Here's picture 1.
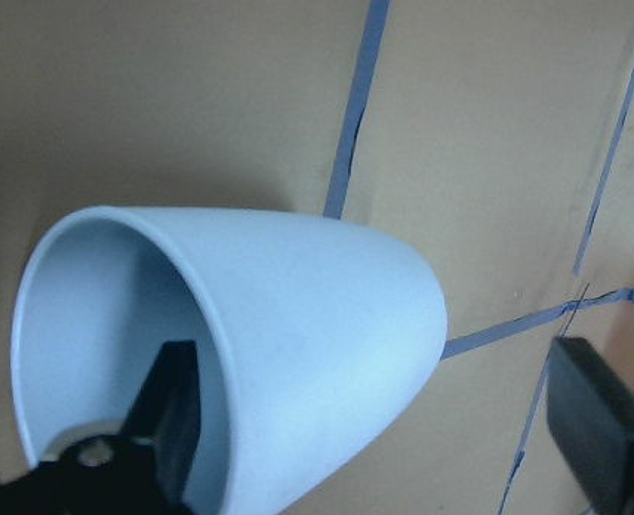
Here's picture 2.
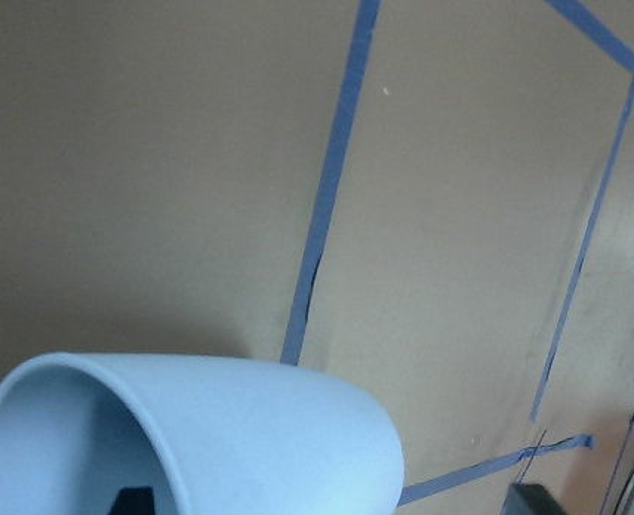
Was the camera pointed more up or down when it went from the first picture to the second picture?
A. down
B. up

B

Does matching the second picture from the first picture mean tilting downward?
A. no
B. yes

A

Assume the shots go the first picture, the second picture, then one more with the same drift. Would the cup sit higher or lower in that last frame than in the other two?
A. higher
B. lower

B

